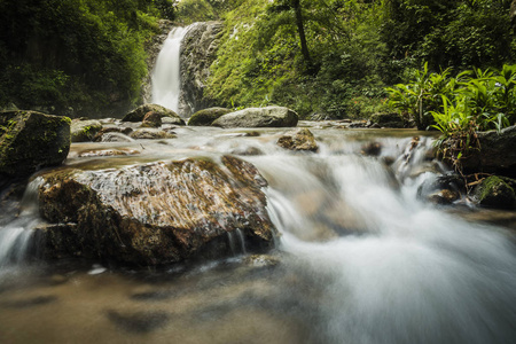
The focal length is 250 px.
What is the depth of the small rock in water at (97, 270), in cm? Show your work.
Edges: (87, 272), (106, 269)
True size ≈ 16.0 cm
Size in pixels = √((106 - 87)² + (272 - 269)²) = 19 px
Depth = focal length × true size / size in pixels = 250 × 16.0 / 19 = 210.5 cm
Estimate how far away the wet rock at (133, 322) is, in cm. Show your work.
Edges: (106, 315), (168, 318)
True size ≈ 37.7 cm
Size in pixels = √((168 - 106)² + (318 - 315)²) = 62 px
Depth = focal length × true size / size in pixels = 250 × 37.7 / 62 = 152.0 cm
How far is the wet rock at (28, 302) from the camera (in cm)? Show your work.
Edges: (0, 306), (56, 298)
True size ≈ 38.0 cm
Size in pixels = √((56 - 0)² + (306 - 298)²) = 57 px
Depth = focal length × true size / size in pixels = 250 × 38.0 / 57 = 166.7 cm
